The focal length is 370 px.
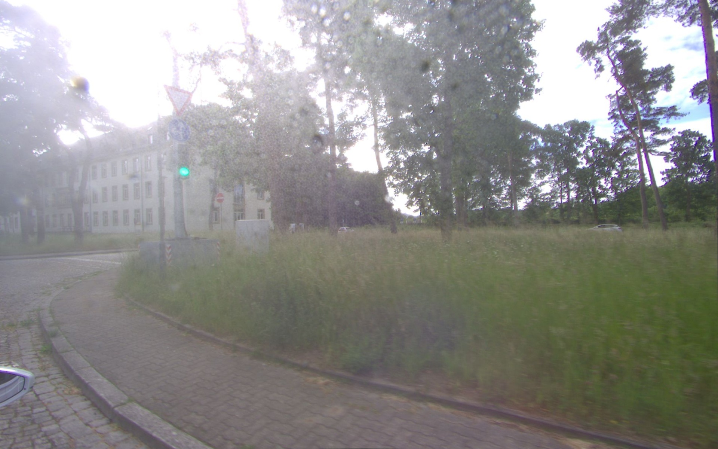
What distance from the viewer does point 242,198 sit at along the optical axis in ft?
175

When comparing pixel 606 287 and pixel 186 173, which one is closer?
pixel 606 287

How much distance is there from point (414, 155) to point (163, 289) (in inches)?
700

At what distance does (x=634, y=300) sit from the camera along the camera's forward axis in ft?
10.9

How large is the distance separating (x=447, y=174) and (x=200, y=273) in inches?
556

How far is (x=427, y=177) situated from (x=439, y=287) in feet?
50.3

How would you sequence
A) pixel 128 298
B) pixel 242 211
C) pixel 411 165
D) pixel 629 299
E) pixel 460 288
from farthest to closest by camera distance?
pixel 242 211 > pixel 411 165 > pixel 128 298 > pixel 460 288 > pixel 629 299

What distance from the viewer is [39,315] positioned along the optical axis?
674 cm

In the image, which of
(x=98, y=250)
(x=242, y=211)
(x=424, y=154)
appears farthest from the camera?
(x=242, y=211)

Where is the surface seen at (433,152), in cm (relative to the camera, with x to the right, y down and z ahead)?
(403, -412, 2010)

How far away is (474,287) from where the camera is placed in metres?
3.88

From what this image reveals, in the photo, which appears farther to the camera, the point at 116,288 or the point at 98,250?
the point at 98,250

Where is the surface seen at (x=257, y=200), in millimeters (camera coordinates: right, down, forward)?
(-15550, -4496, 55953)

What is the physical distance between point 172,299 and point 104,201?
205ft

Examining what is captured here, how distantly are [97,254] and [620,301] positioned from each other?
24.9 meters

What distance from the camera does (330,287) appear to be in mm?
5058

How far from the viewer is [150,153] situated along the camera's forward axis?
50.0m

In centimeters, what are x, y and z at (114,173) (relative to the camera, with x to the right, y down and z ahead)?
(-3679, -835, 5504)

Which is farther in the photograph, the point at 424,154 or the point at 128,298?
the point at 424,154

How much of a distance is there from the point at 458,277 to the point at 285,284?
2.26 meters

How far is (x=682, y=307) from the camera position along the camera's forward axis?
3166 mm

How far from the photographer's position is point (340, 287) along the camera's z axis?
187 inches

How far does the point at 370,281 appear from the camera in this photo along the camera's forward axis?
14.7 ft
